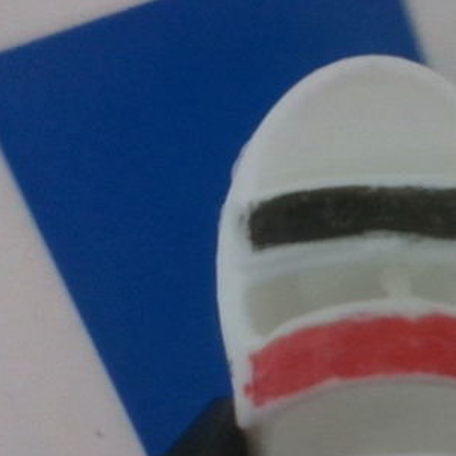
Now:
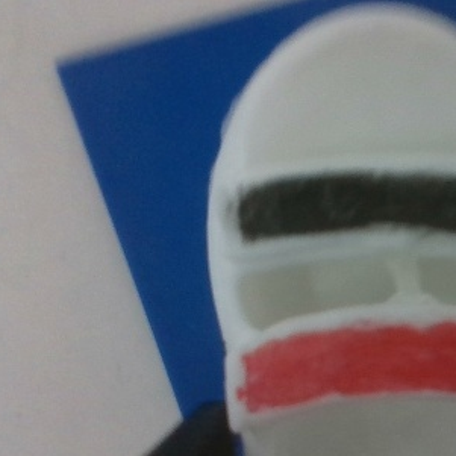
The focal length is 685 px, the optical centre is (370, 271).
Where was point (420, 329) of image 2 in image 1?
moved
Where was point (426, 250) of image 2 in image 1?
moved
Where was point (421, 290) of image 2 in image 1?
moved
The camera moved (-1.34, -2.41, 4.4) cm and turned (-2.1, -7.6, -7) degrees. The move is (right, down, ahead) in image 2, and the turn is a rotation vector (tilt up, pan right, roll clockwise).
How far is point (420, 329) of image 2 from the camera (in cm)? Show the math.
Same point in image 1: it moved, so can't triangulate
Depth ≈ 9.2 cm
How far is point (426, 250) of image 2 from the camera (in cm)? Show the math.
Same point in image 1: it moved, so can't triangulate
Depth ≈ 9.8 cm
